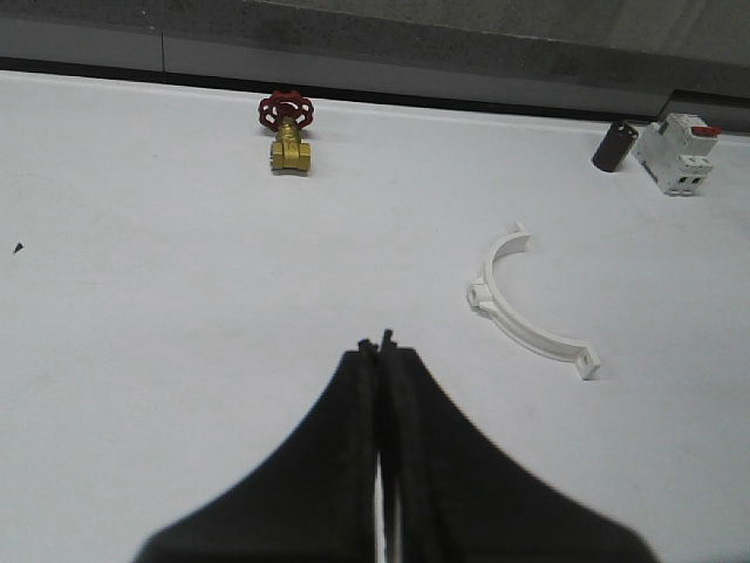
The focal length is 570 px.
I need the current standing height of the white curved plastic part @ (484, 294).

Approximately 1.6 cm

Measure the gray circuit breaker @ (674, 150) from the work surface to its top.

Approximately 7.1 cm

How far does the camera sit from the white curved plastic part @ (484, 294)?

Approximately 44.8 cm

